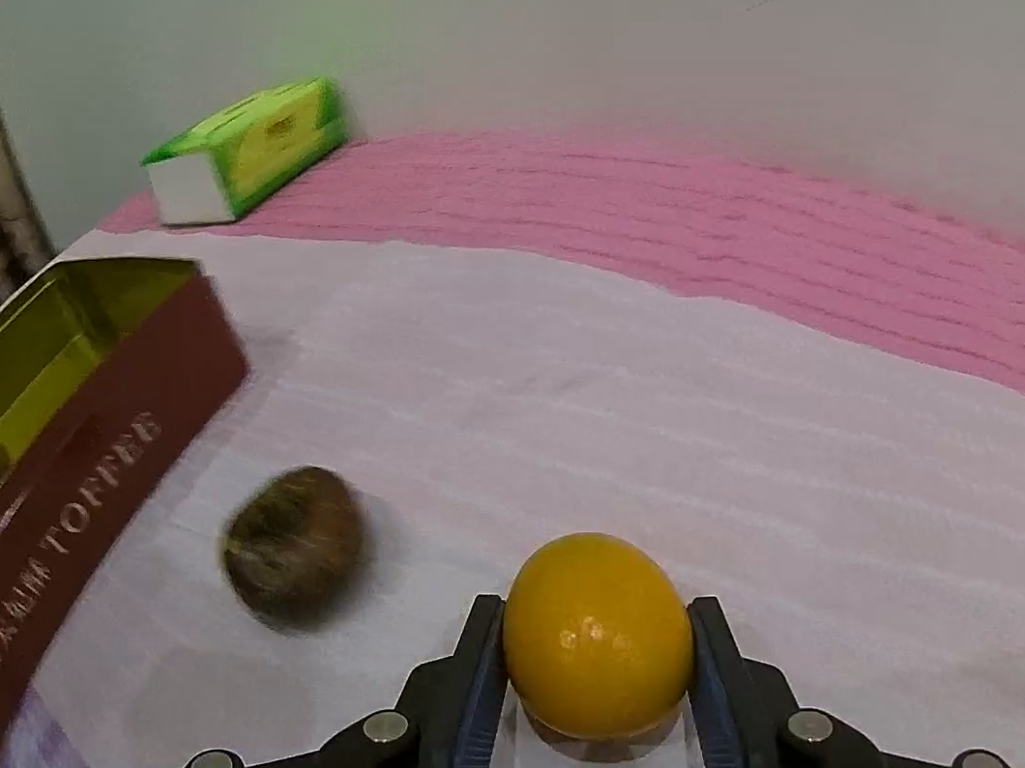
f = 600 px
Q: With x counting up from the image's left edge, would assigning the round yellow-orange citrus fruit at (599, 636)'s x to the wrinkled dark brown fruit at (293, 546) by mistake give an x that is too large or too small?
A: Too large.
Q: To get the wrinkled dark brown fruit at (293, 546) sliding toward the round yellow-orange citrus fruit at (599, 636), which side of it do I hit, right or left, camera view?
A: Left.
